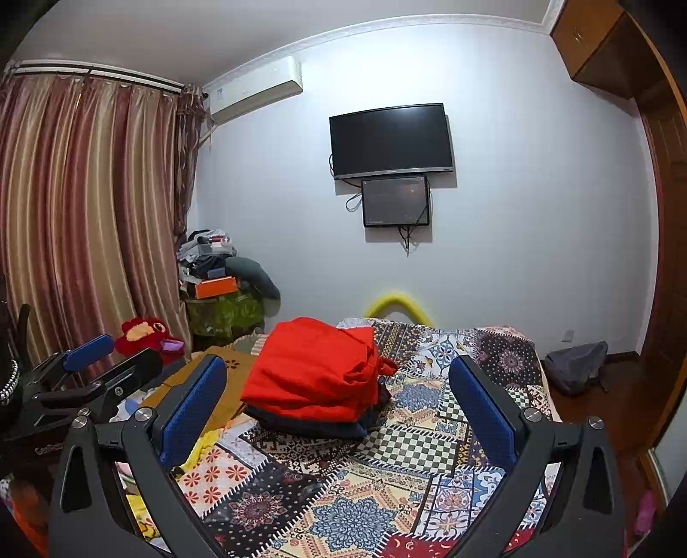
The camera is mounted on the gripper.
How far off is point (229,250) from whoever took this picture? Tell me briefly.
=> The picture puts point (229,250) at a depth of 176 centimetres.
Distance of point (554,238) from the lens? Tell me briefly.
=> Judging by eye, point (554,238) is 118 centimetres from the camera.
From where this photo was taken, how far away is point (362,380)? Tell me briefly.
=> The picture puts point (362,380) at a depth of 42 centimetres.
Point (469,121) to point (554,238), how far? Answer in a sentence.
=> Taking depth into account, point (469,121) and point (554,238) are 87 centimetres apart.
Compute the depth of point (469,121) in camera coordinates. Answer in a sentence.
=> Relative to the camera, point (469,121) sits at a depth of 121 centimetres.
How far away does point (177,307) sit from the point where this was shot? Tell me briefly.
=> The picture puts point (177,307) at a depth of 165 centimetres.
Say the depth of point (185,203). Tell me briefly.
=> The distance from the camera to point (185,203) is 190 centimetres.
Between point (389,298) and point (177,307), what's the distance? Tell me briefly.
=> The estimated distance from point (177,307) to point (389,298) is 147 centimetres.
